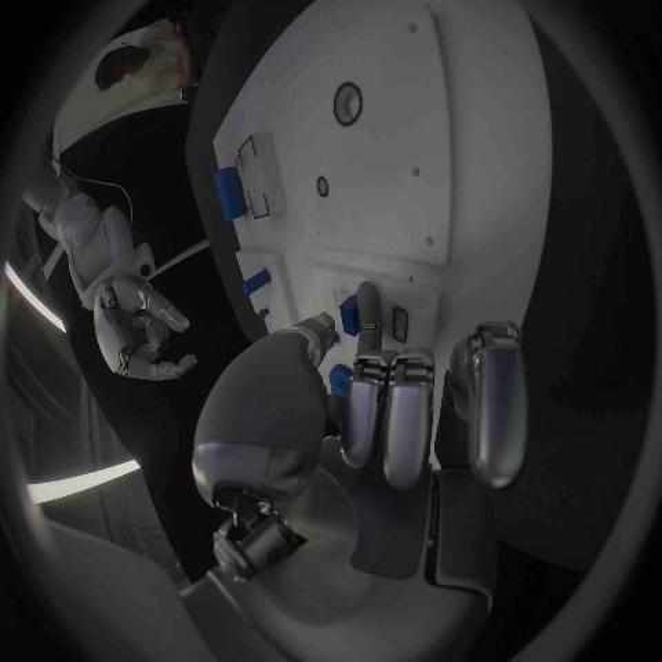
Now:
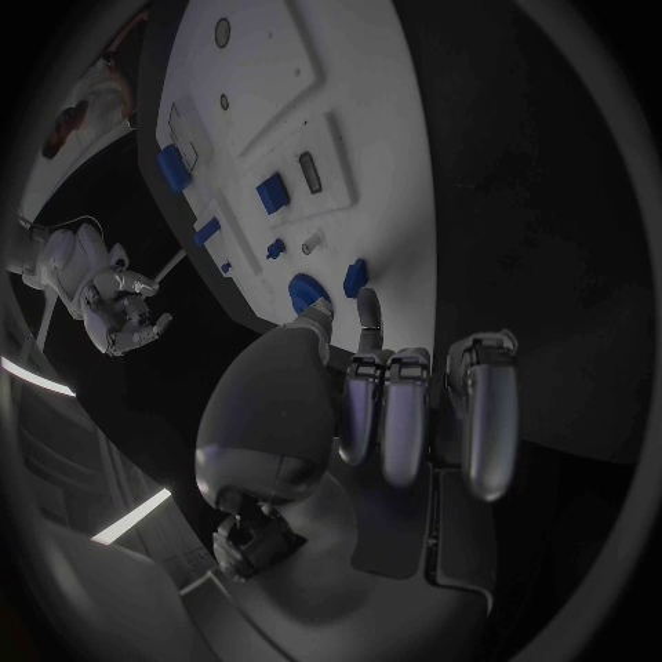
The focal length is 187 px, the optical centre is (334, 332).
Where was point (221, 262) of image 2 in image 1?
[259, 308]
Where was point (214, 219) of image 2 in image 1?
[265, 271]
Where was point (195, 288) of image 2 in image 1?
[211, 283]
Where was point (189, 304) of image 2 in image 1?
[202, 296]
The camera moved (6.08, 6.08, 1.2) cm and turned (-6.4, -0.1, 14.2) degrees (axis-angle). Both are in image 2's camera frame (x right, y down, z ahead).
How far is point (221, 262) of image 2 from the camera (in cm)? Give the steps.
Match in image 1: (259, 308)
Lens distortion: too large to triangulate
Estimated depth ≈ 29.3 cm
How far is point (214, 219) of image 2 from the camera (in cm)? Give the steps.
Match in image 1: (265, 271)
Lens distortion: too large to triangulate
Estimated depth ≈ 20.4 cm
